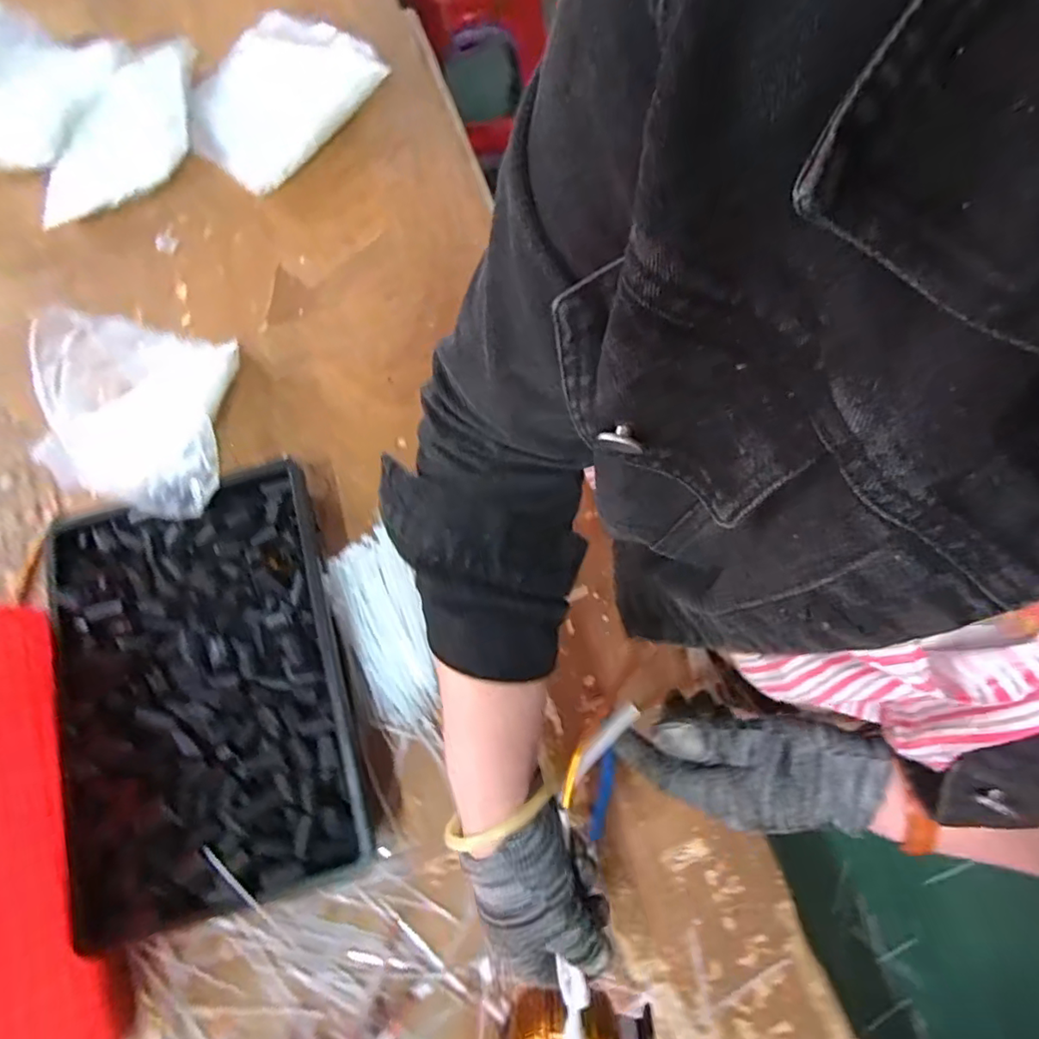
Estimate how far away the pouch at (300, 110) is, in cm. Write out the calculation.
Endpoints: (342, 30), (220, 169)
Actual size ≈ 23.3 cm
Size in the image = √((342 − 220)² + (169 − 30)²) = 185 px
Focal length ≈ 570 px
Distance = focal length × actual size / size in the image = 570 × 23.3 / 185 = 71.8 cm
